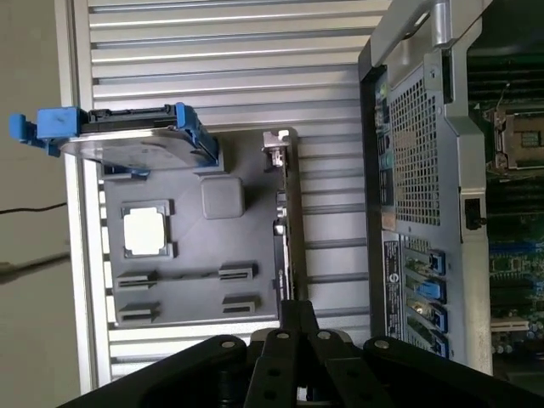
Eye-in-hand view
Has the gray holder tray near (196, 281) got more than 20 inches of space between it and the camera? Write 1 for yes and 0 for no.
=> 0
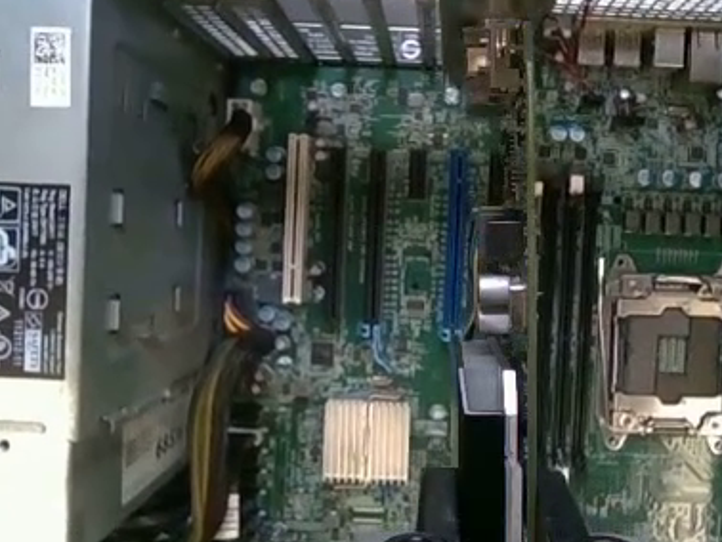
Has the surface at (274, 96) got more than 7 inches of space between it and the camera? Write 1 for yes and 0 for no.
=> 1
